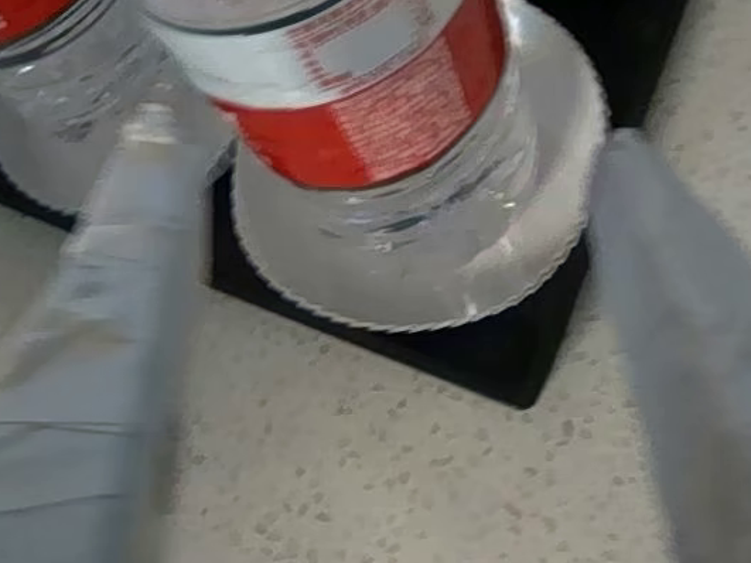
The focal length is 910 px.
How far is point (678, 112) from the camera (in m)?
0.249
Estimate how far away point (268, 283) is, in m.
0.259
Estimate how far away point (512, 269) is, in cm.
23.3
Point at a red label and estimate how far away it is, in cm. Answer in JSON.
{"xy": [358, 140], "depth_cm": 17.3}
